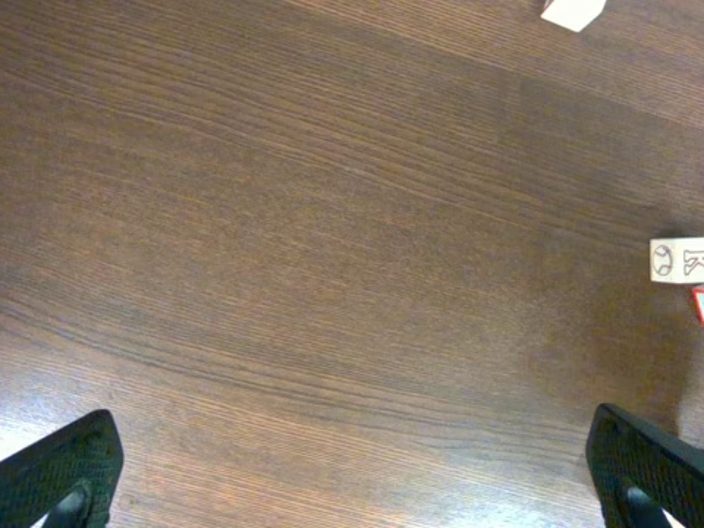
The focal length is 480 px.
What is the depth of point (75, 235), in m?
0.320
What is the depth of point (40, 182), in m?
0.319
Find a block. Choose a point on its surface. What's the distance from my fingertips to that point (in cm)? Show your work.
Where the fingertips would meet: at (353, 433), depth ≈ 9.5 cm
Block: at (684, 257), depth ≈ 31.6 cm
Forward = object depth - fingertip depth = 31.6 - 9.5 = 22.1 cm
Right of the fingertips ≈ 21.9 cm
Down from the fingertips ≈ -3.9 cm
Distance = sqrt(forward^2 + right^2 + down^2) = sqrt(22.1^2 + 21.9^2 + (-3.9)^2) = 31.4 cm
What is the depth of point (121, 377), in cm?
32.4
